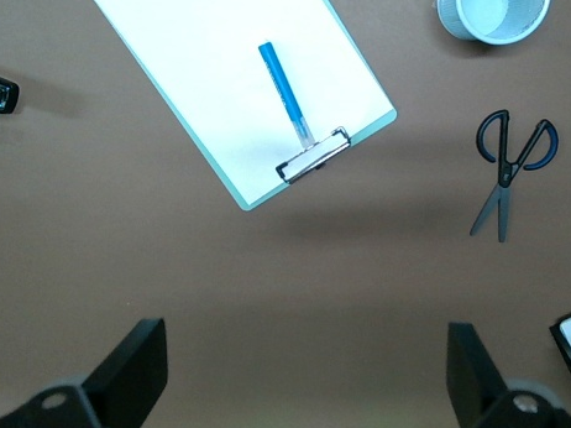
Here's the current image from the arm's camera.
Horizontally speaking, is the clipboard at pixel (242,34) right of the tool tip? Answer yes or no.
No.
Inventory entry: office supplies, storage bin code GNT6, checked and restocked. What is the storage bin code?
The storage bin code is GNT6.
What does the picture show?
It shows a robot gripper's view of a brown surface with a clipboard, a blue marker, scissors and a mesh cup.
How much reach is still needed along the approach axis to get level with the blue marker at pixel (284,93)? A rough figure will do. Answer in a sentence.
The approach-axis offset between the TCP and the blue marker at pixel (284,93) is 39 cm.
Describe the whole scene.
A clipboard with white paper and a blue marker lies on a plain brown surface, with an open pair of dark-handled scissors to its right. A light blue mesh cup is partly visible at the top right, and dark objects are cut off at the left and right edges. Two black gripper fingers reach in from the bottom corners.
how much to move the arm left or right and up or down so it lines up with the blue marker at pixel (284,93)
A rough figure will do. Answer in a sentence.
Aligning the claw with the blue marker at pixel (284,93) in the gripper frame takes 5 cm left and 9 cm up.
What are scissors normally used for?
They are used for cutting things such as paper.
